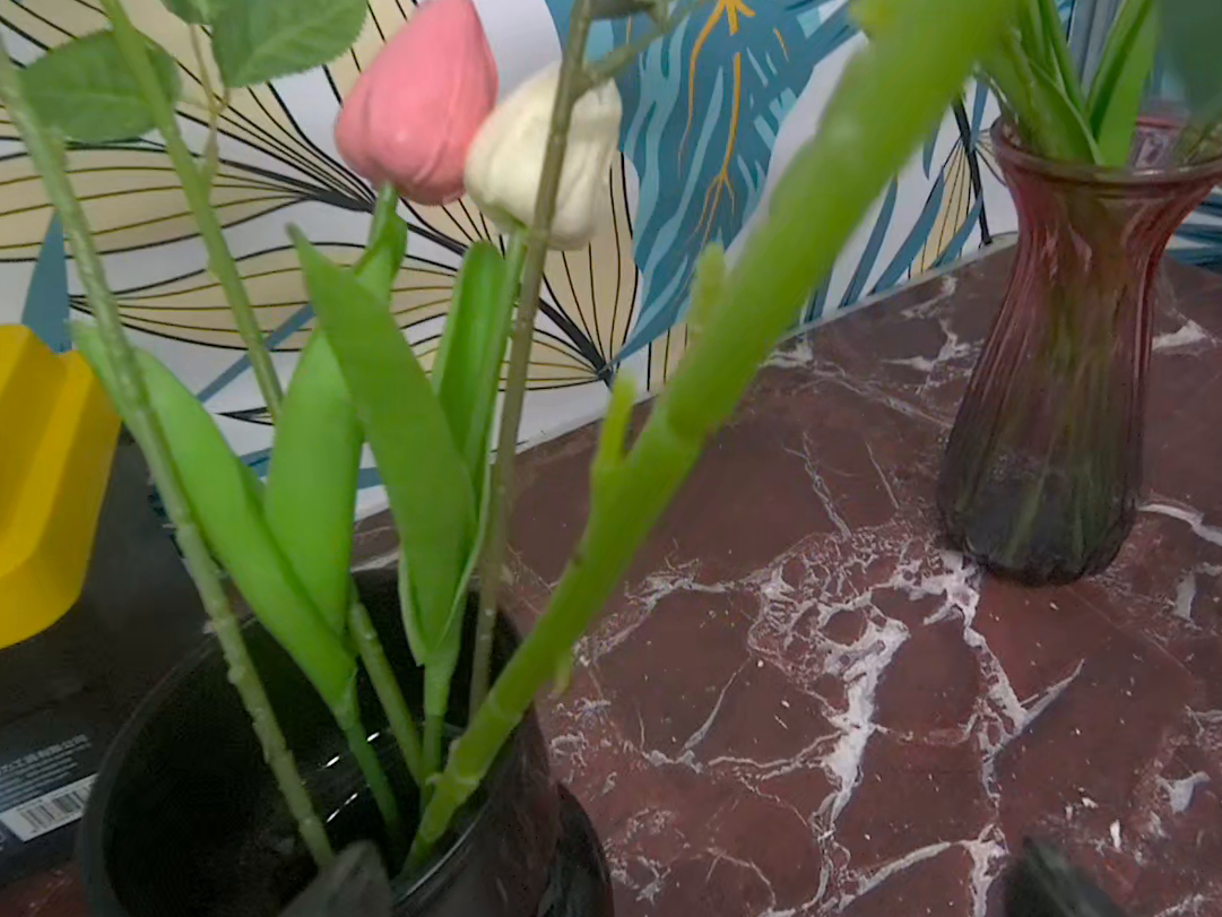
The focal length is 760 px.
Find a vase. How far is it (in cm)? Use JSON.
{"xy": [1039, 476], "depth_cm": 38.4}
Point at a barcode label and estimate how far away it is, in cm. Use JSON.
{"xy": [59, 805], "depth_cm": 31.6}
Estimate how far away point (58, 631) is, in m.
0.271
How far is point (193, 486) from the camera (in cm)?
17.9
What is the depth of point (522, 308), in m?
0.171
